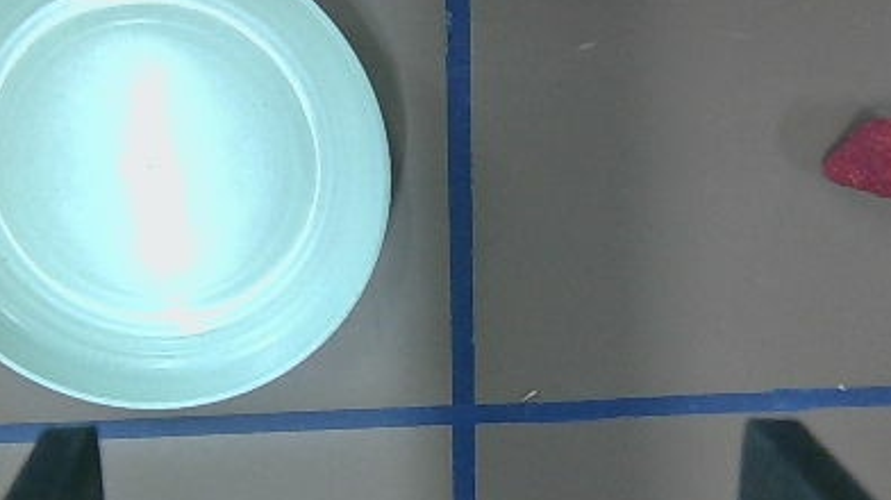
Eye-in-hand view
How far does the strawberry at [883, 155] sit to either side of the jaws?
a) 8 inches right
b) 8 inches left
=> a
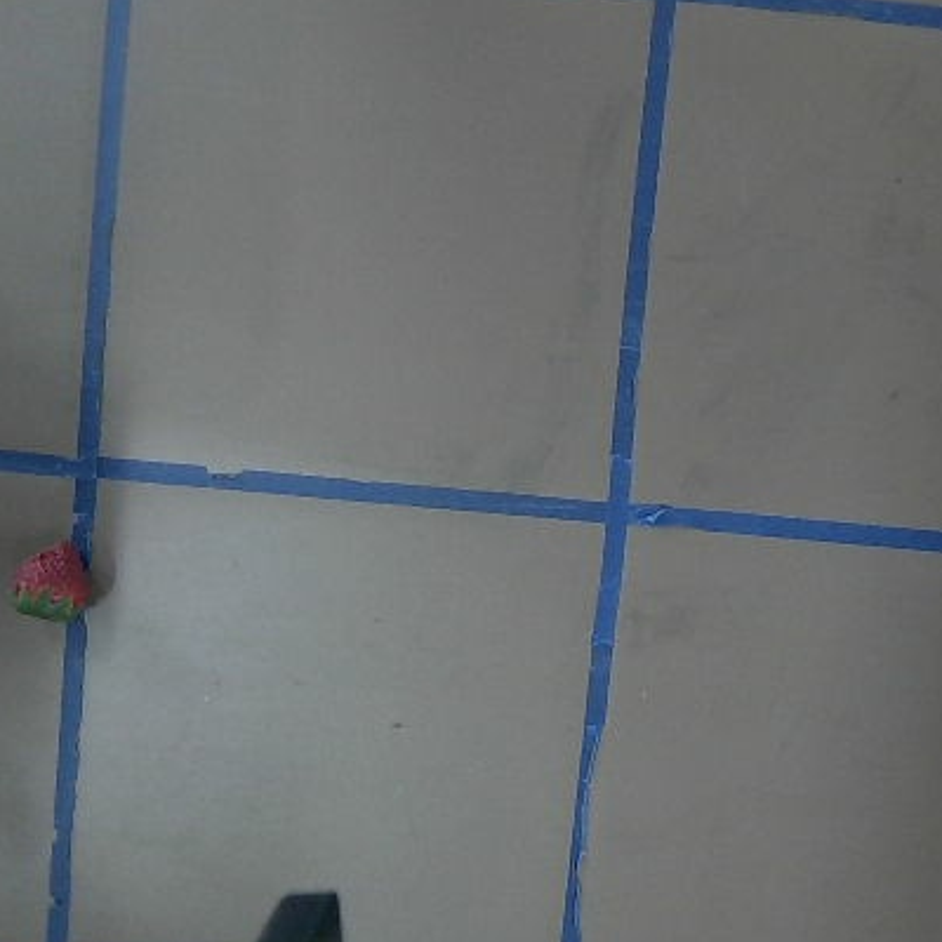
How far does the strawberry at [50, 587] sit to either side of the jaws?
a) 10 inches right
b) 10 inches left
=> b
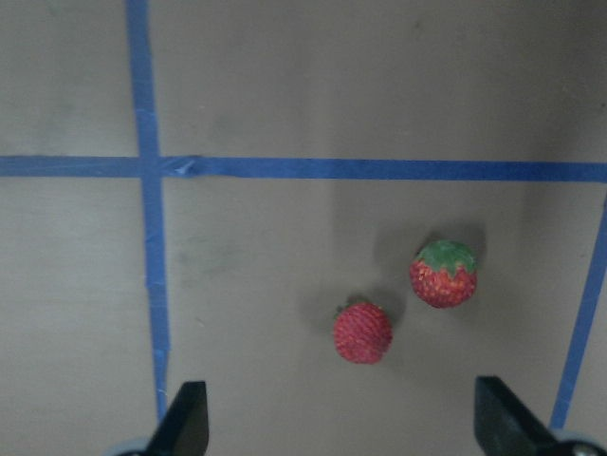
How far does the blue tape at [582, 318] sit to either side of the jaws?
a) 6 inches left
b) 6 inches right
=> b
